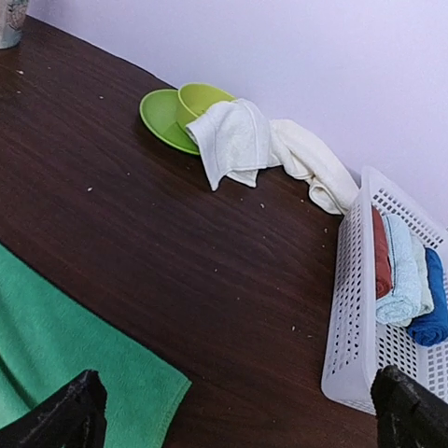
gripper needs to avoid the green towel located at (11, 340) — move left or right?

right

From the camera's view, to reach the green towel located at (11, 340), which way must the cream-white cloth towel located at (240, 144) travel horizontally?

left

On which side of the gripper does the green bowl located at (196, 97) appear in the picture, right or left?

left

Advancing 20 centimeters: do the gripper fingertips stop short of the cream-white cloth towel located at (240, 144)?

yes

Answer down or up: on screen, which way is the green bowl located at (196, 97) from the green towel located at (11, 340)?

up

